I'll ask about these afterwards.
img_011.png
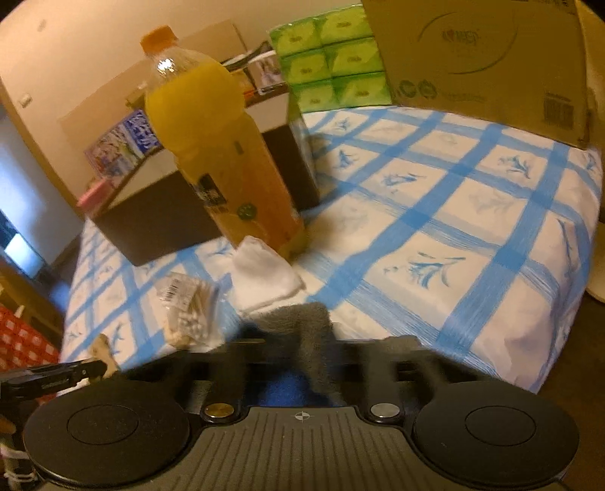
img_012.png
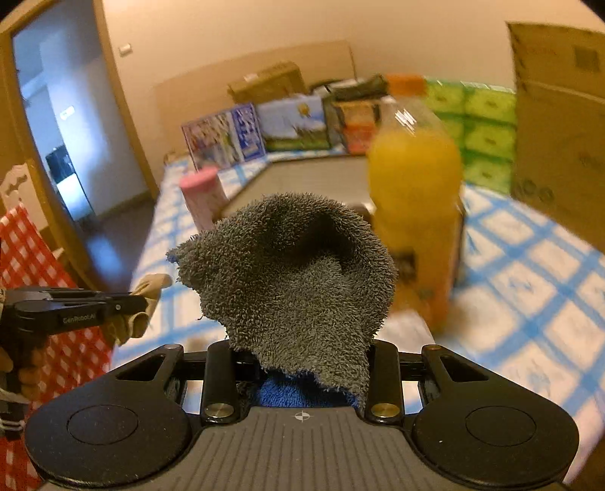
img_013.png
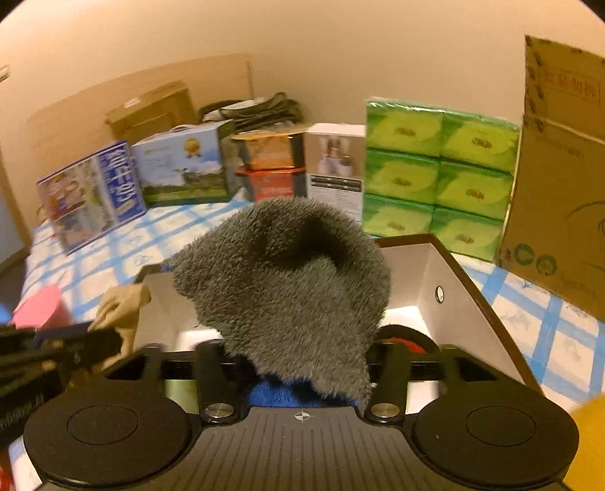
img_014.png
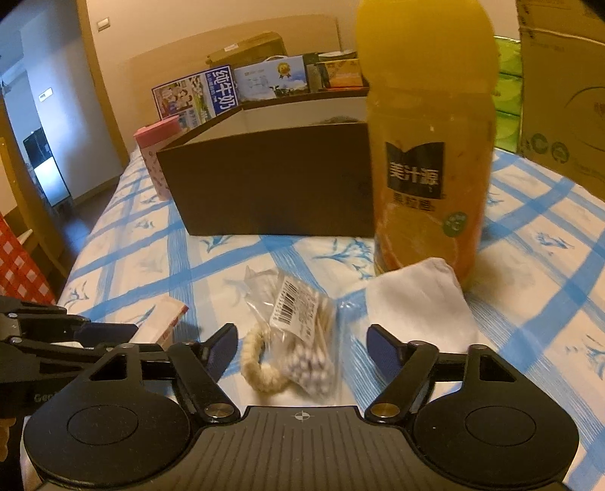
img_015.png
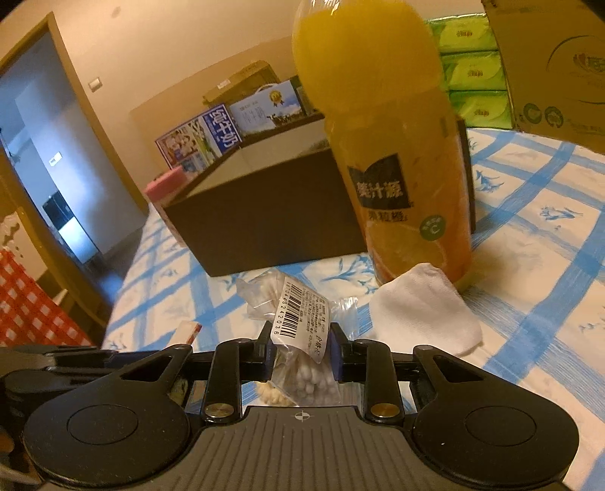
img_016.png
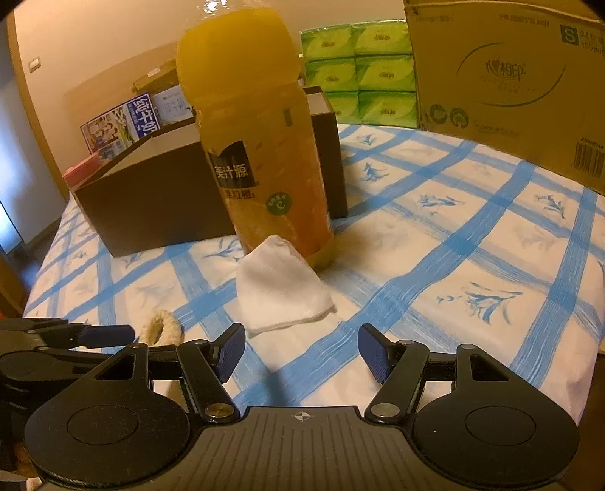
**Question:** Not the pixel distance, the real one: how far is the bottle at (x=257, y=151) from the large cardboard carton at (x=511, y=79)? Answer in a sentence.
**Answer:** The estimated distance from the large cardboard carton at (x=511, y=79) to the bottle at (x=257, y=151) is 42.6 centimetres.

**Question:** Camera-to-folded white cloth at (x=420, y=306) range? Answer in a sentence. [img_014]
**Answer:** Seen from the camera, the folded white cloth at (x=420, y=306) lies at a depth of 18.0 centimetres.

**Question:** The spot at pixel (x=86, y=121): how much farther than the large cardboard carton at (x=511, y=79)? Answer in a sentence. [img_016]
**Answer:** The offset in depth of the spot at pixel (x=86, y=121) relative to the large cardboard carton at (x=511, y=79) is 86.2 centimetres.

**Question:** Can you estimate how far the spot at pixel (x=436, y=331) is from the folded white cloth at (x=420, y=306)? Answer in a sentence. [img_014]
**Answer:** The distance from the folded white cloth at (x=420, y=306) to the spot at pixel (x=436, y=331) is 2.2 centimetres.

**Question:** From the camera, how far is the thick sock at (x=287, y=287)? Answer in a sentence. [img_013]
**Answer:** Along the camera's viewing axis, the thick sock at (x=287, y=287) is 9.2 centimetres out.

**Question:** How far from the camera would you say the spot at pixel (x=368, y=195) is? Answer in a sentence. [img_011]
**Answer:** The distance between the lens and the spot at pixel (x=368, y=195) is 33.7 centimetres.

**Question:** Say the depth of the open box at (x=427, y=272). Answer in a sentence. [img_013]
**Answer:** The open box at (x=427, y=272) lies at roughly 31.9 centimetres from the camera.

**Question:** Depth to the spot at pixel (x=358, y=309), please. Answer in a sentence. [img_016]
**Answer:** The spot at pixel (x=358, y=309) lies at roughly 21.0 centimetres from the camera.

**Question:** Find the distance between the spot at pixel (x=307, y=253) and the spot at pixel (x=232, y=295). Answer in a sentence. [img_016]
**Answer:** Going straight from the spot at pixel (x=307, y=253) to the spot at pixel (x=232, y=295) covers 7.9 centimetres.

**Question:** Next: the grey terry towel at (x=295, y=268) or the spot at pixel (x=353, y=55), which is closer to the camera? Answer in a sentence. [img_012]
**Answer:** Comparing how far the grey terry towel at (x=295, y=268) and the spot at pixel (x=353, y=55) are from the camera, the nearer is the grey terry towel at (x=295, y=268).

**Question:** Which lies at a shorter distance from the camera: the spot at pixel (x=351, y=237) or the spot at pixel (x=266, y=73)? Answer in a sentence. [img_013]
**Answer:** From the camera's viewpoint, the closer of the spot at pixel (x=351, y=237) and the spot at pixel (x=266, y=73) is the spot at pixel (x=351, y=237).

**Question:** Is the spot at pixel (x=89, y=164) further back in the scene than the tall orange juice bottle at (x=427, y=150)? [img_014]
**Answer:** Yes.

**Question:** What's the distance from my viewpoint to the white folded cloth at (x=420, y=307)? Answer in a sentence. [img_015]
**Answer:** The distance between the lens and the white folded cloth at (x=420, y=307) is 18.1 centimetres.

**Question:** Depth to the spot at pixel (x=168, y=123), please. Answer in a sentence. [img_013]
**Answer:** Seen from the camera, the spot at pixel (x=168, y=123) lies at a depth of 107.9 centimetres.

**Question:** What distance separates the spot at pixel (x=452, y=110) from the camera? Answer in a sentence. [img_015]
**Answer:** The camera sees the spot at pixel (x=452, y=110) at a depth of 13.2 centimetres.

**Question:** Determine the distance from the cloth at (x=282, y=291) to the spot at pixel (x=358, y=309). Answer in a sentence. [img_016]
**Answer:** The real-world distance between the cloth at (x=282, y=291) and the spot at pixel (x=358, y=309) is approximately 6.0 centimetres.

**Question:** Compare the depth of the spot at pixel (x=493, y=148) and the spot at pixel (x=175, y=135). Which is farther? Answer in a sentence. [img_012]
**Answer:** Ranking the spot at pixel (x=493, y=148) and the spot at pixel (x=175, y=135) by depth, the farther comes out as the spot at pixel (x=175, y=135).

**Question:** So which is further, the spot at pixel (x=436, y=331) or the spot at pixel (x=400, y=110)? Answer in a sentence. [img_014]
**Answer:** Of the pair the spot at pixel (x=436, y=331) and the spot at pixel (x=400, y=110), the one farther out is the spot at pixel (x=436, y=331).

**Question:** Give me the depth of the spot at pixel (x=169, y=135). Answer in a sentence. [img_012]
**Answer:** Looking through the camera, the spot at pixel (x=169, y=135) is about 150.0 centimetres away.

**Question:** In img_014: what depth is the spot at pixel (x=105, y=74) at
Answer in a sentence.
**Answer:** From the lens, the spot at pixel (x=105, y=74) is about 109.9 centimetres away.

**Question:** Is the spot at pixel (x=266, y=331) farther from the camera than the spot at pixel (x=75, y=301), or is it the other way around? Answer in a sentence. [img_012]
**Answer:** Comparing how far the spot at pixel (x=266, y=331) and the spot at pixel (x=75, y=301) are from the camera, the farther is the spot at pixel (x=75, y=301).

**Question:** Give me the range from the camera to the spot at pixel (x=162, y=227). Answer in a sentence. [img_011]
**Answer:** From the lens, the spot at pixel (x=162, y=227) is about 37.1 centimetres away.

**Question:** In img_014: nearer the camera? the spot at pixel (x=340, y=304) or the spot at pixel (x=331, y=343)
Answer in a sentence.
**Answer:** When the spot at pixel (x=340, y=304) and the spot at pixel (x=331, y=343) are compared by distance to the camera, the closer is the spot at pixel (x=331, y=343).

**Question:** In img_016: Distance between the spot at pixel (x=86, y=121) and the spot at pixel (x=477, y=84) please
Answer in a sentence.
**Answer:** The real-world distance between the spot at pixel (x=86, y=121) and the spot at pixel (x=477, y=84) is approximately 182.9 centimetres.

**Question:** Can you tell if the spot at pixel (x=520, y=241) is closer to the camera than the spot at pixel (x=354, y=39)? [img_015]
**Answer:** No.

